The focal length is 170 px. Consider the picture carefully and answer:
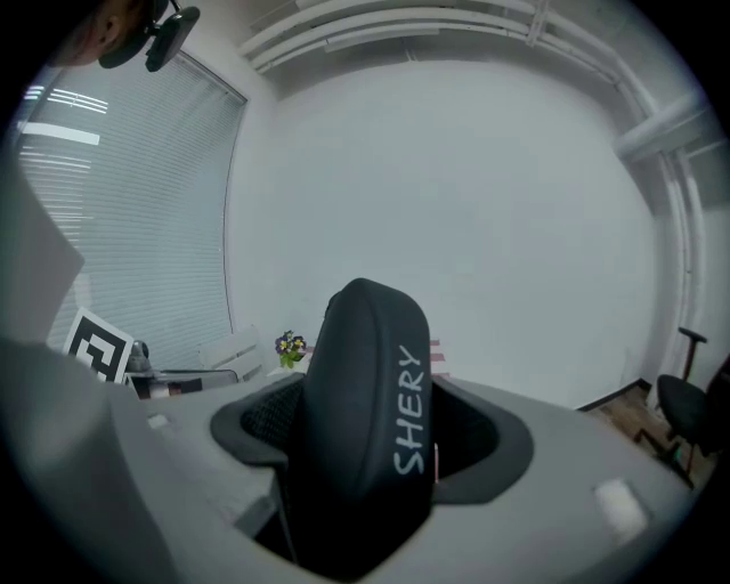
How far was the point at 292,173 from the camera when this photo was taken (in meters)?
0.887

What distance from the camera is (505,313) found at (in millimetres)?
701

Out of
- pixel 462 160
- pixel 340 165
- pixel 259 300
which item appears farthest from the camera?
pixel 259 300

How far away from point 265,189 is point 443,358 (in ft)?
4.463

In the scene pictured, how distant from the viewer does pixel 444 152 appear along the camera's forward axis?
2.234 feet

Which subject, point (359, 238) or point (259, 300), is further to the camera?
point (259, 300)

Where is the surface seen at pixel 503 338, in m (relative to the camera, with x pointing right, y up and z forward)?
(0.677, -0.233, 0.713)

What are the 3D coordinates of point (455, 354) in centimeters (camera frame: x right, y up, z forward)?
(44.0, -31.4, 77.9)

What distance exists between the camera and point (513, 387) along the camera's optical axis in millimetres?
712

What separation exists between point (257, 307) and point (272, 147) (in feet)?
3.601

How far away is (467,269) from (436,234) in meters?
0.218

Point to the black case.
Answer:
[368, 388]

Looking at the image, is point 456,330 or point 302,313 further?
point 302,313

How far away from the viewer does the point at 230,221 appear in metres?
0.738

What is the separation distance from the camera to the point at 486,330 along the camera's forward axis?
73.3cm

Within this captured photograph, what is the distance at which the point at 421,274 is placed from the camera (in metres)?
0.785

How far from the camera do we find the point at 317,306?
93.6 cm

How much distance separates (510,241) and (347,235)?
2.635ft
